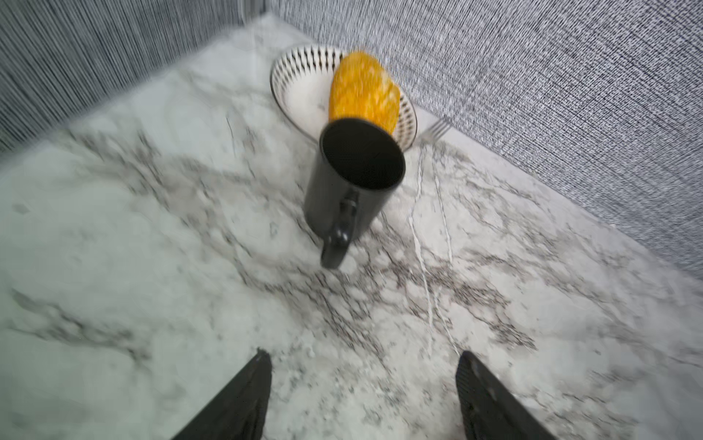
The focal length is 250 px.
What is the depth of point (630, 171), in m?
0.43
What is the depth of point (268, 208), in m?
0.24
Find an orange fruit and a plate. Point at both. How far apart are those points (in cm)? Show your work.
Orange fruit: at (364, 94), depth ≈ 27.3 cm
Plate: at (304, 69), depth ≈ 33.7 cm
Difference in the image plane ≈ 10.4 cm
Depth difference = 33.7 - 27.3 = 6.4 cm
Straight-line distance = √(difference in the image plane² + depth difference²) = √(10.4² + 6.4²) = 12.2 cm
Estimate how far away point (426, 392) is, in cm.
22.1
